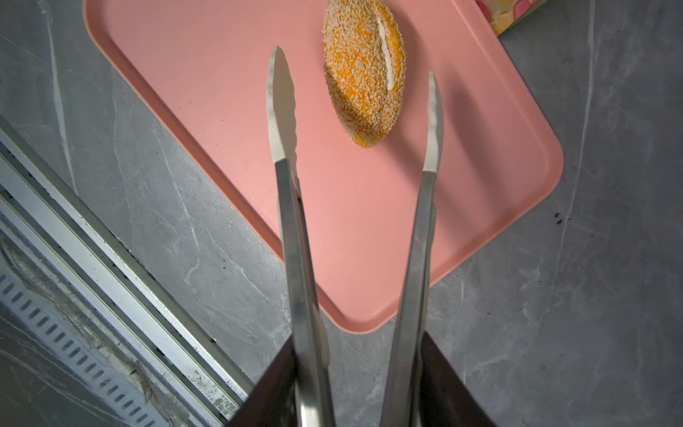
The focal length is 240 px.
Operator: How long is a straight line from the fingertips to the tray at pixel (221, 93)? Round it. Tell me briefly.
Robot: I estimate 23 centimeters.
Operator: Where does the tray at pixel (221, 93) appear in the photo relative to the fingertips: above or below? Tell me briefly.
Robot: In the photo, the tray at pixel (221, 93) is above the fingertips.
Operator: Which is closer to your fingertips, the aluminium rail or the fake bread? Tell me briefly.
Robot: The fake bread is nearer.
